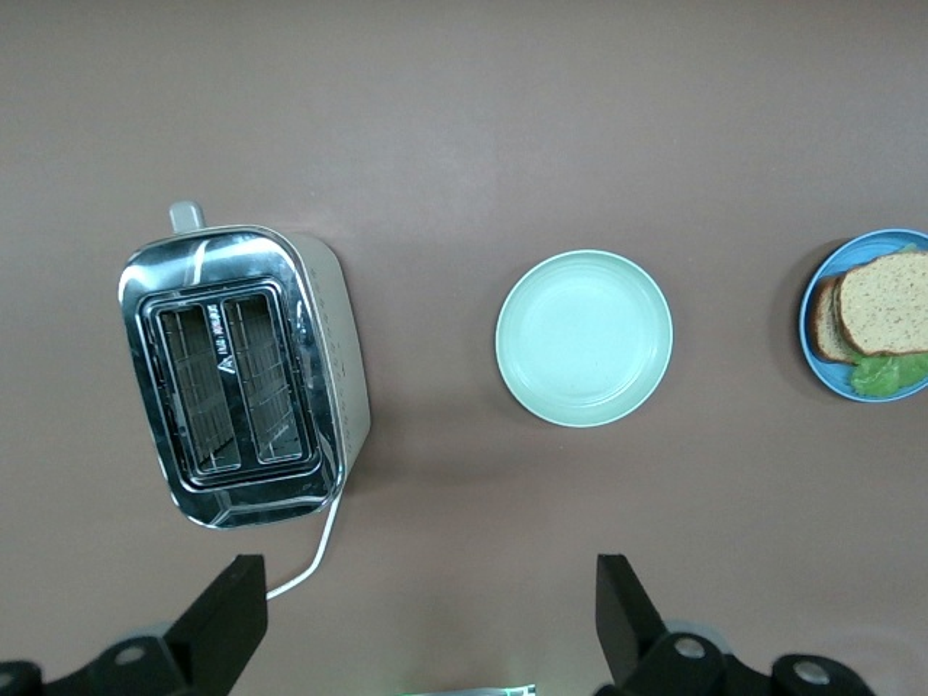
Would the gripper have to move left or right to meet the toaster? left
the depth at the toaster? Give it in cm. 46.7 centimetres
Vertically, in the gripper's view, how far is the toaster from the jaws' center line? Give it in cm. up by 5.2 centimetres
